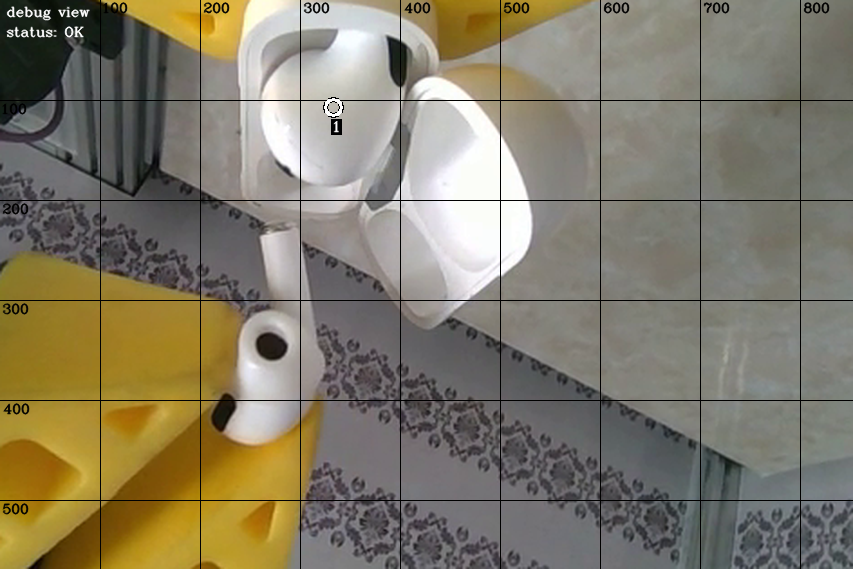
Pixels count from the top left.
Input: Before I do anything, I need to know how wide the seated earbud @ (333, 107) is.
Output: 1.6 cm
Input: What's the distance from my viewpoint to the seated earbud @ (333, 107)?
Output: 7.4 cm
